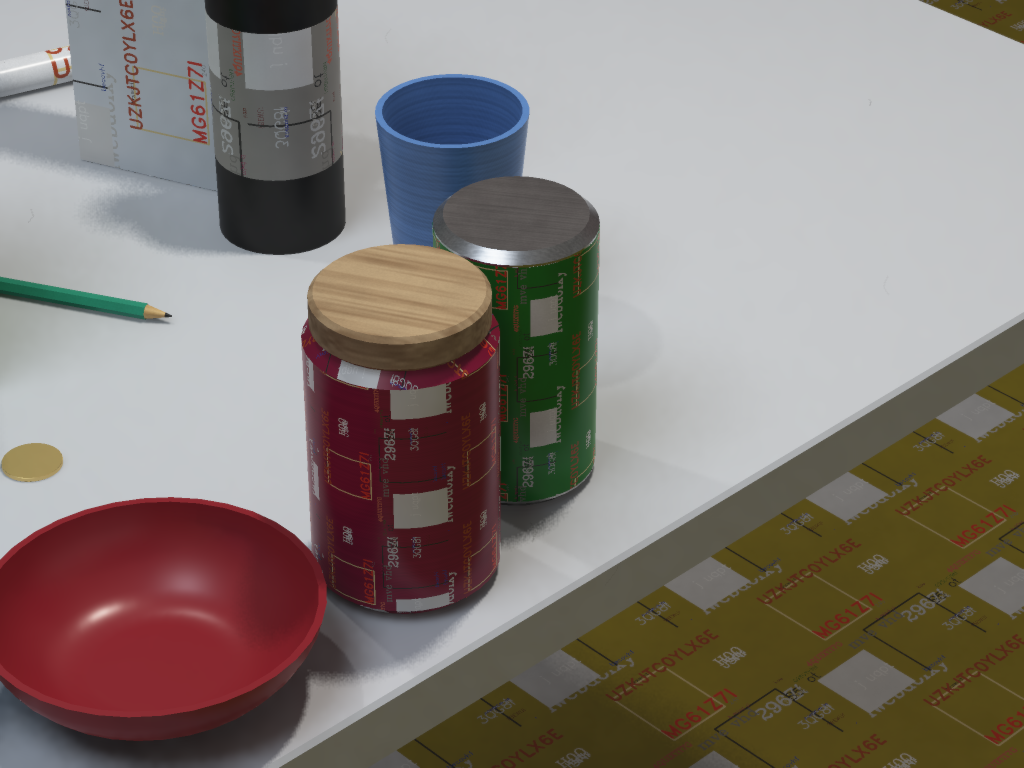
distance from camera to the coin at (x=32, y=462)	117 centimeters.
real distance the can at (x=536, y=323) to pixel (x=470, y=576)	10 centimeters.
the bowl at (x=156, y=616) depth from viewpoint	108 centimeters.
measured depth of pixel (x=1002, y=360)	127 centimeters.
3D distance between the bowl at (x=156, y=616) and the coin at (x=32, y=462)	12 centimeters.
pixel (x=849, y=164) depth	138 centimeters.
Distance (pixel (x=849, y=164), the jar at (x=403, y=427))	42 centimeters.
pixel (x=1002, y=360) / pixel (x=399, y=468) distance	35 centimeters.
